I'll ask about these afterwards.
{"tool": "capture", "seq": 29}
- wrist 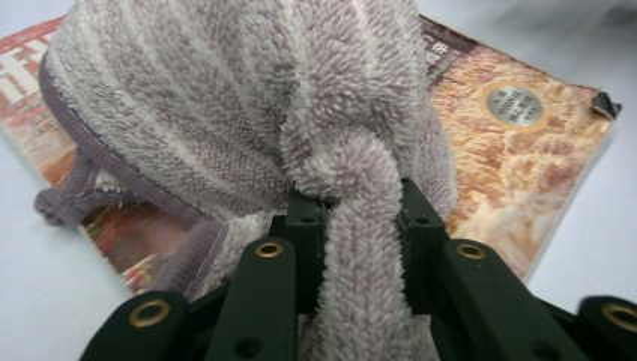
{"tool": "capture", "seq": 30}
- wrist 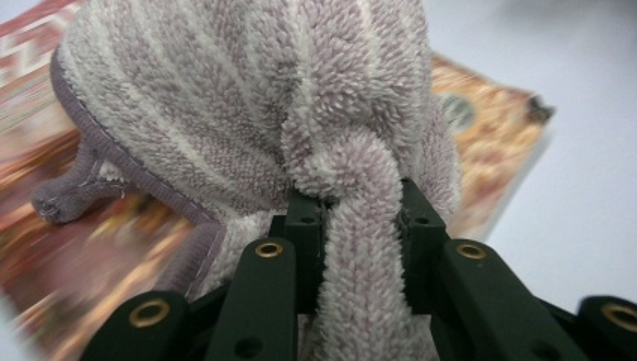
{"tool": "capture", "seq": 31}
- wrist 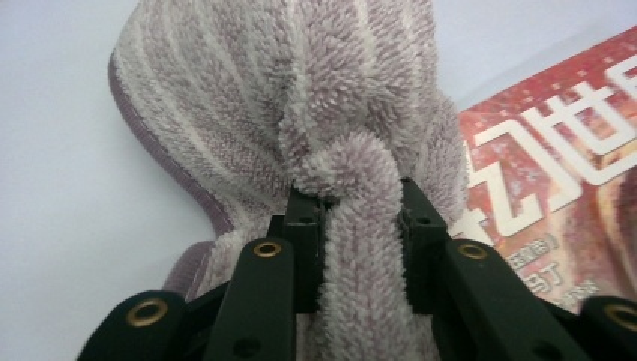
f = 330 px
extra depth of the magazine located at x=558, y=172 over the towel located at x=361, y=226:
0.055m
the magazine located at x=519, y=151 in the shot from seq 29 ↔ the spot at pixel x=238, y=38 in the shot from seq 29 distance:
0.122m
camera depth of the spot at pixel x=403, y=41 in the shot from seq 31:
0.074m
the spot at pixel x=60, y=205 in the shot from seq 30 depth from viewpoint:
0.101m
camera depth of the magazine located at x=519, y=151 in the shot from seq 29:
0.137m
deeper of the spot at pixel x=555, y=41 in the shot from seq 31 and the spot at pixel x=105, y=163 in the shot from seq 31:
The spot at pixel x=555, y=41 in the shot from seq 31
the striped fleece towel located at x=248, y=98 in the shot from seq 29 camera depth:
0.082m
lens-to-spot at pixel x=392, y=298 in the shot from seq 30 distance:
0.070m
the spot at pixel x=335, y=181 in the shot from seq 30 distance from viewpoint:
0.078m
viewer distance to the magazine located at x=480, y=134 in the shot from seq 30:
0.136m
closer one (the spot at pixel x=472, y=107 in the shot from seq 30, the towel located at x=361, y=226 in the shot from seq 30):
The towel located at x=361, y=226 in the shot from seq 30
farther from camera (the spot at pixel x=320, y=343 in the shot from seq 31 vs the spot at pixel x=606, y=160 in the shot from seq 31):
The spot at pixel x=606, y=160 in the shot from seq 31
